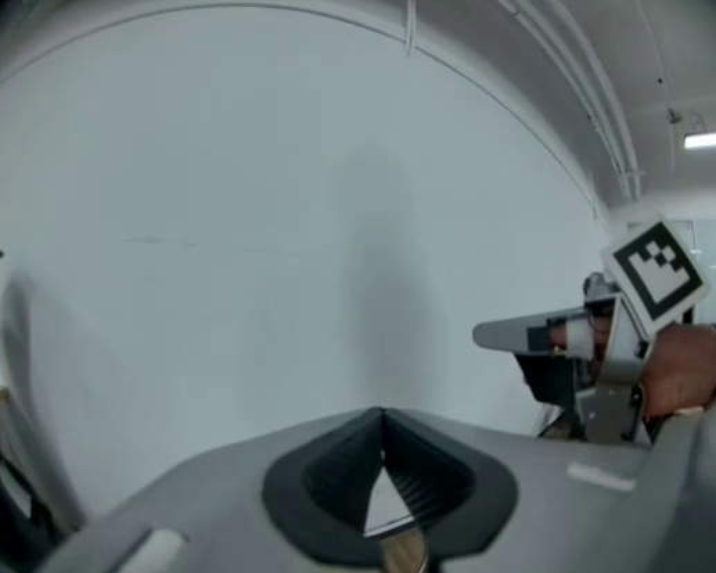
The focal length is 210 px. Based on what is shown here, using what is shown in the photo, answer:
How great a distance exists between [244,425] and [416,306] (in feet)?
1.89

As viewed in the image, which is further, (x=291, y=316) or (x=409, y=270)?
(x=409, y=270)

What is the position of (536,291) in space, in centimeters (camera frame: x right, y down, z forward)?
(90.8, 0.8, 86.0)

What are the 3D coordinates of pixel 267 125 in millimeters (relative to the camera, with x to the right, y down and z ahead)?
(-234, -418, 455)

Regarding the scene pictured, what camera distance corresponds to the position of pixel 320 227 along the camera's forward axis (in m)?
0.51

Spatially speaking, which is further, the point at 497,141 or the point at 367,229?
the point at 497,141

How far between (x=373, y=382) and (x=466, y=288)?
1.454ft

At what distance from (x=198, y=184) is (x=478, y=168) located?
3.004ft

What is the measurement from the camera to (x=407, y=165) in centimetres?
58.8

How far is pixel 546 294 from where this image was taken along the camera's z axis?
907 millimetres

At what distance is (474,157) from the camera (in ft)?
2.28

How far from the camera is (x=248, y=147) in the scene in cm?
44.3

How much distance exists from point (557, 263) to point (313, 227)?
1390 mm

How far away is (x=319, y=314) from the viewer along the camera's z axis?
1.659 feet

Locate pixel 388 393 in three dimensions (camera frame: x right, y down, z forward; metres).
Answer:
(0.089, 0.321, 0.571)

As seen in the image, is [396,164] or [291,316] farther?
[396,164]

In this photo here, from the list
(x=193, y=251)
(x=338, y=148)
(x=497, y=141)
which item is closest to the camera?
(x=193, y=251)

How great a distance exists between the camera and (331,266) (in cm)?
51.6

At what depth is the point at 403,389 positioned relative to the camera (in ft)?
1.93

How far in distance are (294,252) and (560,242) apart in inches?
59.56

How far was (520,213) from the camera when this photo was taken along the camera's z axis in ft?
2.62

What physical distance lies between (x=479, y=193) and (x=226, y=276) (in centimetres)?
86.7

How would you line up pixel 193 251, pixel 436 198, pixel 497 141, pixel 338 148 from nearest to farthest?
pixel 193 251
pixel 338 148
pixel 436 198
pixel 497 141
